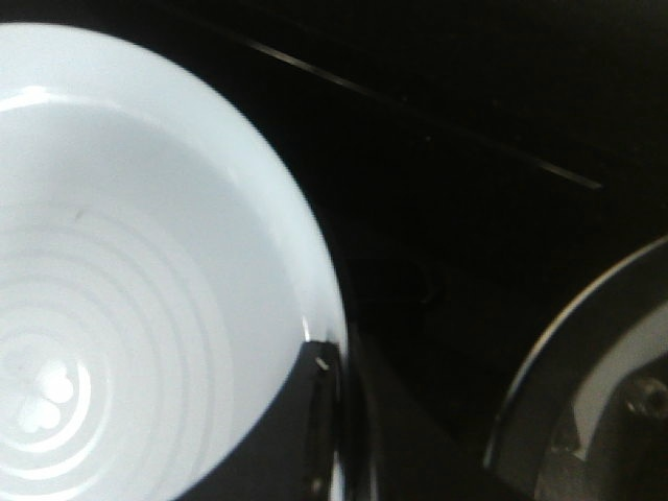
The camera sees the point at (556, 447) at a depth of 0.124 metres.
The actual distance between the point at (282, 135) and the point at (402, 269) is close to 0.053 metres.
In this image, the depth of the point at (533, 426) is roughly 0.127 metres.
